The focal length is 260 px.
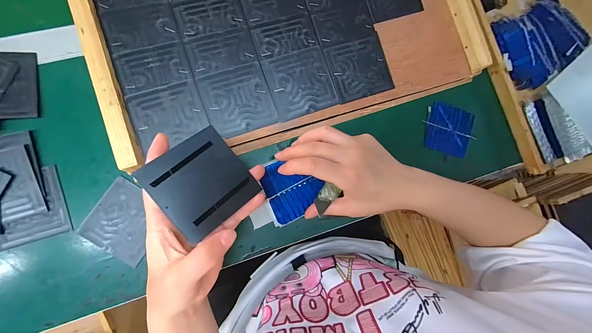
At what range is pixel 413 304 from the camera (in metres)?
0.255

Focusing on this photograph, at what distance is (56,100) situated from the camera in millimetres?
305

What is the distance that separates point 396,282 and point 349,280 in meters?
0.054

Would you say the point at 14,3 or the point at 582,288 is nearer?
the point at 582,288

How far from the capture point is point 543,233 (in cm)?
29.9

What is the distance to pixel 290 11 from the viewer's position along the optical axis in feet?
1.076

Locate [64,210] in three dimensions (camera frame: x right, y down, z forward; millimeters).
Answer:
(-269, 51, 299)

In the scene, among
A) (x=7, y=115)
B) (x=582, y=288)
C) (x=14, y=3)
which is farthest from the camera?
(x=14, y=3)

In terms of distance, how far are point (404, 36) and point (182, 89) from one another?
296 millimetres

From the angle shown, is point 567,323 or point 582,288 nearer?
point 567,323

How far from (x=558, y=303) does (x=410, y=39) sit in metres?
0.322

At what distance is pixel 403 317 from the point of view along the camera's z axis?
0.253 meters

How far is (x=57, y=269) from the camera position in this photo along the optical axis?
296 mm

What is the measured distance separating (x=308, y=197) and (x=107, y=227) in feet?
0.789

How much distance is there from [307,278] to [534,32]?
46.6 centimetres

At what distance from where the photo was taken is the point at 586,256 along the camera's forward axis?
0.263 m

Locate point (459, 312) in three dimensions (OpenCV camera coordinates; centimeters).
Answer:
(15.5, 13.8, 24.3)

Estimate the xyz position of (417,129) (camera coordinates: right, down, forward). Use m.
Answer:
(0.178, -0.054, 0.377)

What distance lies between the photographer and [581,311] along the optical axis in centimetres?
20.8

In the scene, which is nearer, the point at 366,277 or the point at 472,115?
the point at 366,277

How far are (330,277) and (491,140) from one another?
1.017 feet

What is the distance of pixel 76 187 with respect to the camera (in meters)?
0.302

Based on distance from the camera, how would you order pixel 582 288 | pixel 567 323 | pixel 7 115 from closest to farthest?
pixel 567 323
pixel 582 288
pixel 7 115
